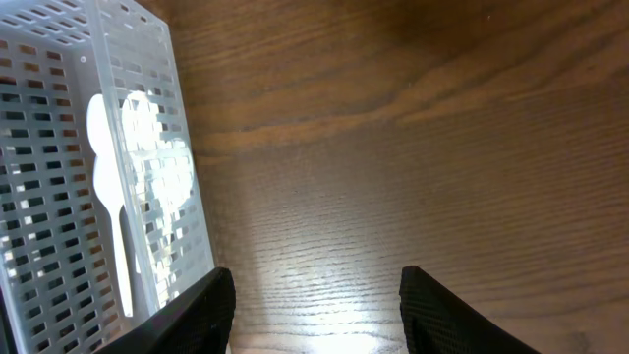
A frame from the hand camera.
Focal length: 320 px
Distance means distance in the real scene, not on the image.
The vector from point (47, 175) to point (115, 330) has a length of 159 millimetres.
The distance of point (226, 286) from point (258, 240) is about 188 millimetres.
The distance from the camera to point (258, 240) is 280 millimetres.
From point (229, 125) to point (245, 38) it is 72 millimetres.
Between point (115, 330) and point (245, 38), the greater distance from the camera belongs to point (115, 330).
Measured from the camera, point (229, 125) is 272 millimetres away.
